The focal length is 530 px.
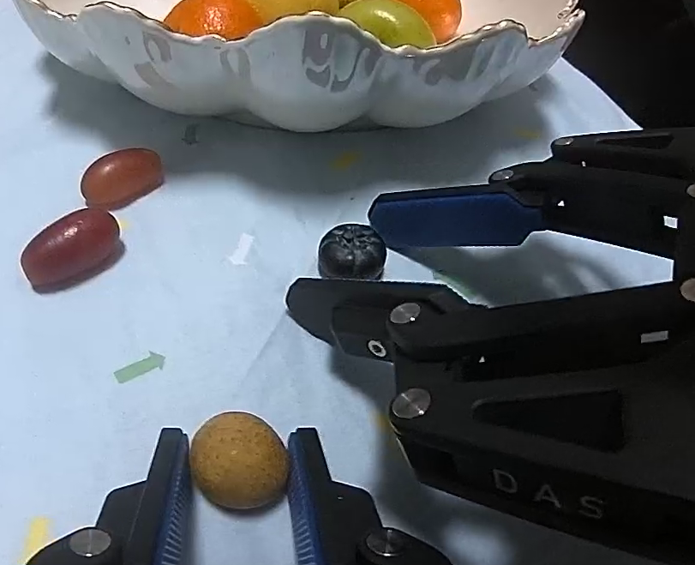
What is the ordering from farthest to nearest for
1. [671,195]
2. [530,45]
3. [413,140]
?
1. [413,140]
2. [530,45]
3. [671,195]

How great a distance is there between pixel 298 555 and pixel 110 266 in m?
0.108

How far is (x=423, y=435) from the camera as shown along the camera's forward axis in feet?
0.271

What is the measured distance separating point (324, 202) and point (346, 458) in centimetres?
9.5

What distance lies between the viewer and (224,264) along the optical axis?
0.539ft

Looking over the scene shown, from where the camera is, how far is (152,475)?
0.094 m

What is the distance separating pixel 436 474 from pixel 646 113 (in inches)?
24.68

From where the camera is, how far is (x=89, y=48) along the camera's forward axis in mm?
157

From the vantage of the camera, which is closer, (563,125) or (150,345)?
(150,345)

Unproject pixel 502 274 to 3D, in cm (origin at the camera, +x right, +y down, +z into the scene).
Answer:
(5.5, -0.3, 18.1)

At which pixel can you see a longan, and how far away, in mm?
[239, 471], 105 mm

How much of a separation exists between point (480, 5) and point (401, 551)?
1.004 ft

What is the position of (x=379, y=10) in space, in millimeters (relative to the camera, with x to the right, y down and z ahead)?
(17, -109, 193)

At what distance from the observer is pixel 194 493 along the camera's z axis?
0.377ft

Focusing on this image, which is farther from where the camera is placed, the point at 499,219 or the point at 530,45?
the point at 530,45

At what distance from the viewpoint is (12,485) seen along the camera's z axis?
0.105 meters

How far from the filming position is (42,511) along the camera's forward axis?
0.338ft

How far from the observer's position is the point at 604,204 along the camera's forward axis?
0.437ft
